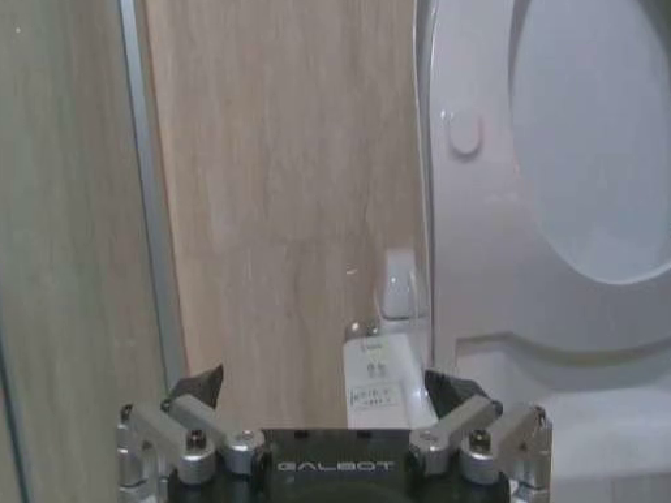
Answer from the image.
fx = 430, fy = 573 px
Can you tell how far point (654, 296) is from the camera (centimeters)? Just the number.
43.3

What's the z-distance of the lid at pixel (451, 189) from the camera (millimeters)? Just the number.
415

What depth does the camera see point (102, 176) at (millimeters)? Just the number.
680

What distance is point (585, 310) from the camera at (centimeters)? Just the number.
44.3

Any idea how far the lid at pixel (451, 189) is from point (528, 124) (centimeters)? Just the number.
14.1

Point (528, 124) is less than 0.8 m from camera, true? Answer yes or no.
Yes.

